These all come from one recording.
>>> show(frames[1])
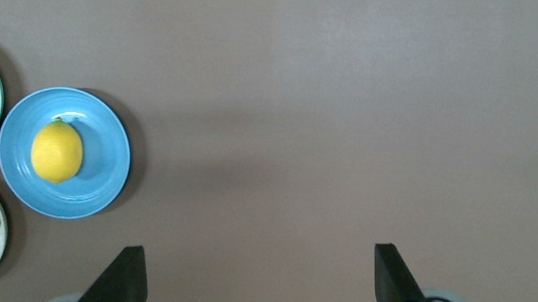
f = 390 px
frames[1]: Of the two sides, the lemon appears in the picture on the left.
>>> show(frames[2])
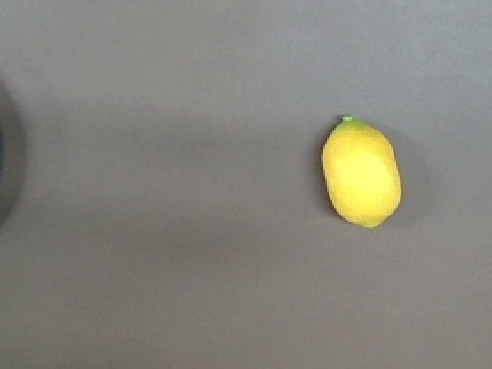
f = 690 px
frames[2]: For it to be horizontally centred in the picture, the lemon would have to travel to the left.
